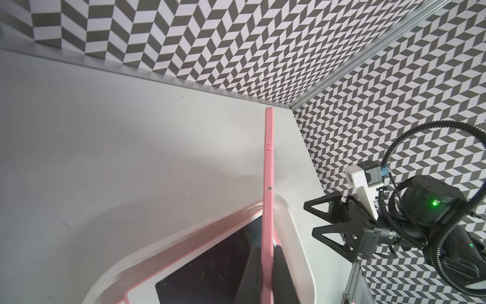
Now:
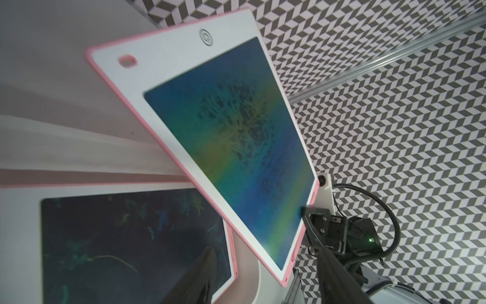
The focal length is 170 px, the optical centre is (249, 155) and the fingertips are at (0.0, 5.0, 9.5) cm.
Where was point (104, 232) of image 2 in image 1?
[194, 290]
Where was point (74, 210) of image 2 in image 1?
[173, 283]
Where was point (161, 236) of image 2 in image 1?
[229, 278]
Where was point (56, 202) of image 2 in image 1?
[162, 282]
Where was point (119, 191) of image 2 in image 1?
[194, 256]
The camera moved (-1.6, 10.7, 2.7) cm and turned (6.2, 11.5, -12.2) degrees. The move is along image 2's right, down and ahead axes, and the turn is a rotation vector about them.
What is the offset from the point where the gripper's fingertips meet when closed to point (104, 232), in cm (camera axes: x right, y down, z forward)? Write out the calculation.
In image 1: (194, 290)
Lens distortion: small, but non-square pixels can throw off triangulation
Estimated depth ≈ 17.4 cm
Right of the camera ≈ -14.9 cm
Down from the camera ≈ 7.3 cm
From the fingertips = (right, down, depth) − fingertips = (-14.9, 7.3, 17.4) − (0.0, 5.0, 9.5) = (-14.9, 2.3, 7.9) cm
If I closed now, would that point be between the fingertips? no
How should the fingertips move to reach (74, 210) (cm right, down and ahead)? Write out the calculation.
In image 1: (173, 283)
Lens distortion: small, but non-square pixels can throw off triangulation
Estimated depth ≈ 15.8 cm
Right of the camera ≈ -16.4 cm
Down from the camera ≈ 4.8 cm
From the fingertips = (right, down, depth) − fingertips = (-16.4, 4.8, 15.8) − (0.0, 5.0, 9.5) = (-16.4, -0.2, 6.3) cm
If I closed now, would that point be between the fingertips? no
